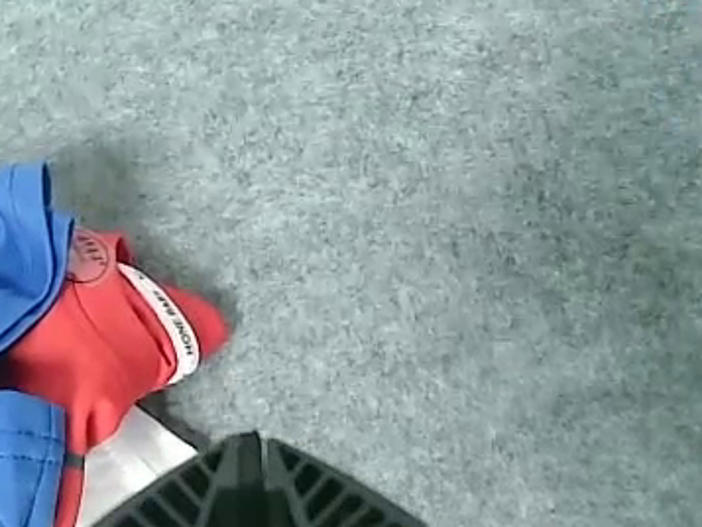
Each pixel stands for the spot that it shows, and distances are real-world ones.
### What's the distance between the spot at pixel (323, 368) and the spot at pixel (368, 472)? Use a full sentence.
The spot at pixel (323, 368) and the spot at pixel (368, 472) are 4.0 cm apart.

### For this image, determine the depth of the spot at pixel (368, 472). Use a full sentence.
The distance between the lens and the spot at pixel (368, 472) is 30.5 cm.

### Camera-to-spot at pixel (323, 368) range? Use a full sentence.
From the lens, the spot at pixel (323, 368) is about 31.6 cm away.

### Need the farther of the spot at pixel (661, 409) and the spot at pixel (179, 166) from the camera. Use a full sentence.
In terms of distance to the camera, between the spot at pixel (661, 409) and the spot at pixel (179, 166) the larger belongs to the spot at pixel (179, 166).

